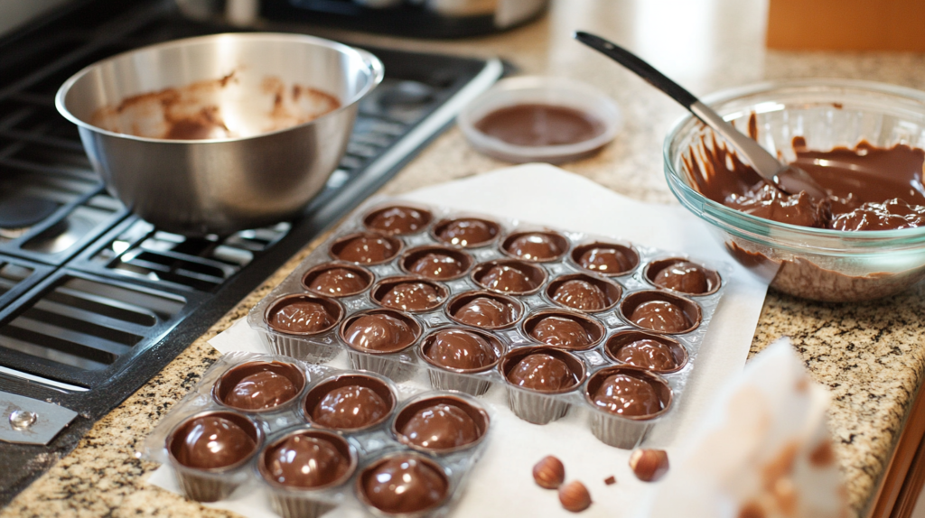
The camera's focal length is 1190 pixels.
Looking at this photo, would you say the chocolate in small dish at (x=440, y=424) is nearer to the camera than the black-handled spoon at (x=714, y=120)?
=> Yes.
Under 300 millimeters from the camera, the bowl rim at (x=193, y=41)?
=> No.
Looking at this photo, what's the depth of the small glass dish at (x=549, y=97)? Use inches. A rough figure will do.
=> About 36 inches.
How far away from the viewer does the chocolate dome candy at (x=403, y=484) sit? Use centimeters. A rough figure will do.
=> The chocolate dome candy at (x=403, y=484) sits about 55 centimeters away.
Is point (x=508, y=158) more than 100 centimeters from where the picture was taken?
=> No.
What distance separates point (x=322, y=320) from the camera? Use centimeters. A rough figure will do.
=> Approximately 65 centimeters.
